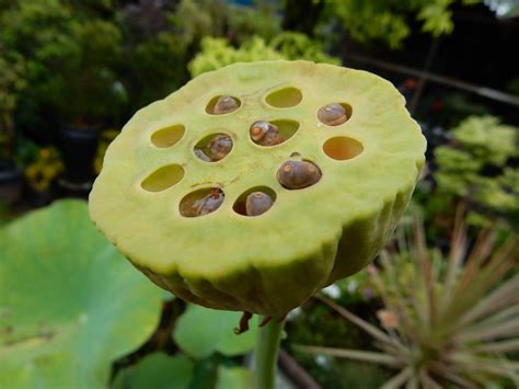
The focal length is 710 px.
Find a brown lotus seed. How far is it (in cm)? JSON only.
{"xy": [298, 174], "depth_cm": 20.5}
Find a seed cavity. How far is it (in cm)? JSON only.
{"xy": [273, 132], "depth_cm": 21.7}
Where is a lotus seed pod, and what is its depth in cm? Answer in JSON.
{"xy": [293, 216], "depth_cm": 20.0}
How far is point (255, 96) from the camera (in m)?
0.226
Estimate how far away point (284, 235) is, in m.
0.198
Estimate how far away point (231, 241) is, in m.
0.200
